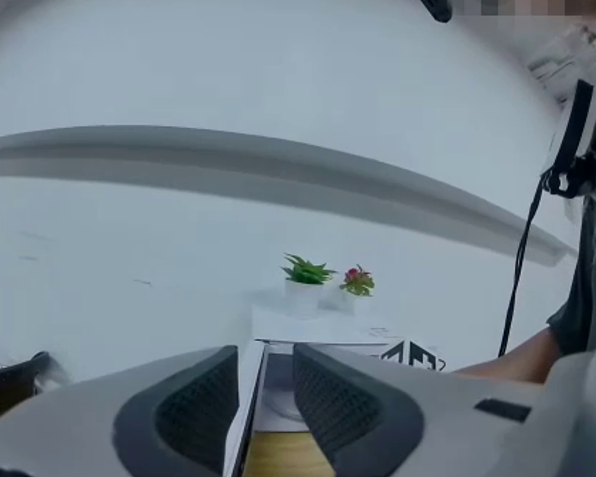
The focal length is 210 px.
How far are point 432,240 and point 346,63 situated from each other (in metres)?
0.78

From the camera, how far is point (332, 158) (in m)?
0.67

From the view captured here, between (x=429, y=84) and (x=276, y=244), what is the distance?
36.17 inches

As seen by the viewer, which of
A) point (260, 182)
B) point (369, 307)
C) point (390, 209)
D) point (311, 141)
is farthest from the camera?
point (390, 209)

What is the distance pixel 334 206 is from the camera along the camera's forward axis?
2.557ft

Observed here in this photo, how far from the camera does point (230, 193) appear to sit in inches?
27.67

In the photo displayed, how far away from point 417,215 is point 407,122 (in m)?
0.37

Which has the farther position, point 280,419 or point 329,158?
point 329,158

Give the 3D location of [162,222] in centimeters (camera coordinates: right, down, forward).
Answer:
(-46.4, -5.9, 64.6)

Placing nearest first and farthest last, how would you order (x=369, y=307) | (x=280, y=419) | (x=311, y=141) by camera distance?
1. (x=280, y=419)
2. (x=311, y=141)
3. (x=369, y=307)

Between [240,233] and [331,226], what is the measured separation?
32.2cm

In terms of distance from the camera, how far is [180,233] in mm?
658

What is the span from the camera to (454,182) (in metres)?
0.72

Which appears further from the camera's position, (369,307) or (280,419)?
(369,307)

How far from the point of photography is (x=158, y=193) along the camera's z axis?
64.7cm

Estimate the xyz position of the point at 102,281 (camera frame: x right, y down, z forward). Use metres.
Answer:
(-0.702, 0.158, 0.578)

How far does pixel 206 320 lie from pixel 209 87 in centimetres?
76.5

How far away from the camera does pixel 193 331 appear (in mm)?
646

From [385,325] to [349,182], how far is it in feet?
1.68

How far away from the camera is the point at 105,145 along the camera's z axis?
0.60 m

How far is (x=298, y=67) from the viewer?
611 millimetres

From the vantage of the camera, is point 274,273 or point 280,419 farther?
point 274,273

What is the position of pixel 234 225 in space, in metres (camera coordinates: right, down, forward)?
(-0.213, -0.047, 0.700)
